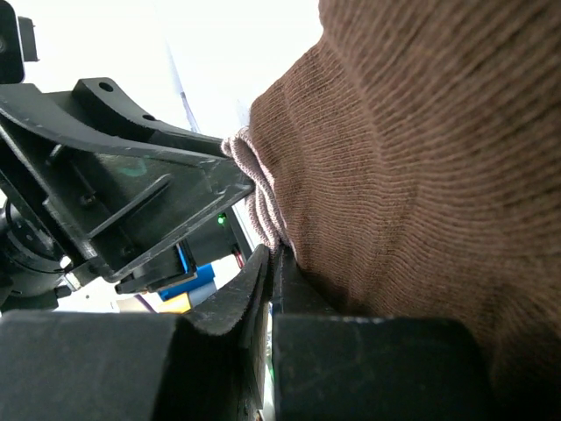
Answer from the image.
Q1. What is the distance between the camera and the spot at pixel column 353, row 130 (millimeters)? Answer in JSON.
A1. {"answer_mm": 82}

Q2. How much greater is the camera distance to the spot at pixel column 48, row 16 than to the spot at pixel column 225, row 360 (millimeters)? Answer in JSON.
A2. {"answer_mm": 419}

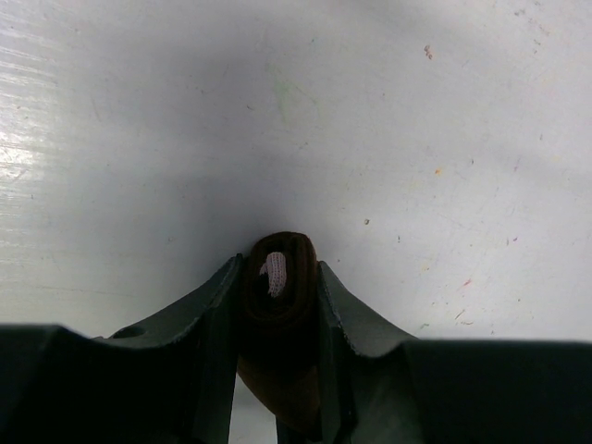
Q3. What is the distance between the camera and the spot at pixel column 339, row 93 (millimeters)? Answer in JSON.
A3. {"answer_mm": 136}

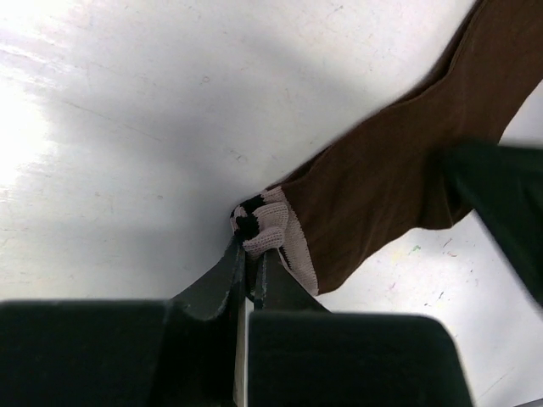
Q4. What is the distance between the camera and the spot at pixel column 75, row 125 (millimeters)? Answer in JSON.
A4. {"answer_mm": 110}

